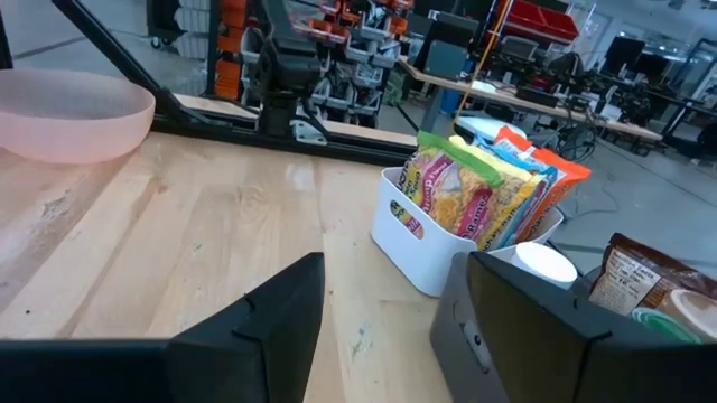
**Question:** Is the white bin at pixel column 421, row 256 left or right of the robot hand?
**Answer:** right

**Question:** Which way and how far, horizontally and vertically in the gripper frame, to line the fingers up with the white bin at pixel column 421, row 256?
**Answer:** right by 4.9 cm, down by 12.1 cm

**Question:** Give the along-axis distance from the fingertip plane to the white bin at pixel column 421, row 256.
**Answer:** about 22.4 cm

